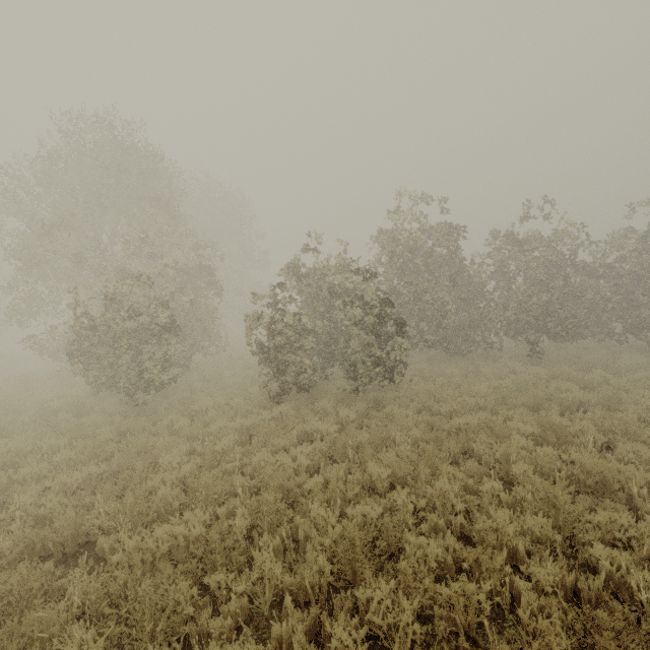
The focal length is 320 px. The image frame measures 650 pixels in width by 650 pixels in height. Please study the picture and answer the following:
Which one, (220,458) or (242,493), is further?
(220,458)

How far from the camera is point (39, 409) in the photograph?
417 inches

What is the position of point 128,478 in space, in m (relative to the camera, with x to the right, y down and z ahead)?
(-3.90, 3.05, 6.45)

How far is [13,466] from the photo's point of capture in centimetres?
732

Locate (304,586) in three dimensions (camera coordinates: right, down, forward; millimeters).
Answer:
(-258, 3241, 4027)

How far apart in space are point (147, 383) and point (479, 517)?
399 inches

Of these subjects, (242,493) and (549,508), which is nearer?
(549,508)

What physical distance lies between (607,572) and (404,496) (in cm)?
250

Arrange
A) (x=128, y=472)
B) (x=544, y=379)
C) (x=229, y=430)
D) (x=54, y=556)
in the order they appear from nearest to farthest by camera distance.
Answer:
(x=54, y=556), (x=128, y=472), (x=229, y=430), (x=544, y=379)

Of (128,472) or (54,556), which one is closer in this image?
(54,556)

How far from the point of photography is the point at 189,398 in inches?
453

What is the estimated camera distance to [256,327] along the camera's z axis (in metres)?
9.82

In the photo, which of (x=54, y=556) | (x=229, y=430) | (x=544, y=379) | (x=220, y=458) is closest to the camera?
(x=54, y=556)

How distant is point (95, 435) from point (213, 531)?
6.03 m

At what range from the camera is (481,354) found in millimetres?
15539

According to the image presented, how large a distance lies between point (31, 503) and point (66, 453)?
63.5 inches

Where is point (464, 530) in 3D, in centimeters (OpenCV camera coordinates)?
(216, 318, 502)

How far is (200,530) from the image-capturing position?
4.70 meters

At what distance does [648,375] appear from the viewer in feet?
35.2

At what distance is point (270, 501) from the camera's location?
5.12m

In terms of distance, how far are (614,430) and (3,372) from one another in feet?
95.7

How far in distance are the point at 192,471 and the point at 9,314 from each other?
51.4 feet

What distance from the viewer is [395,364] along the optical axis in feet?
33.9
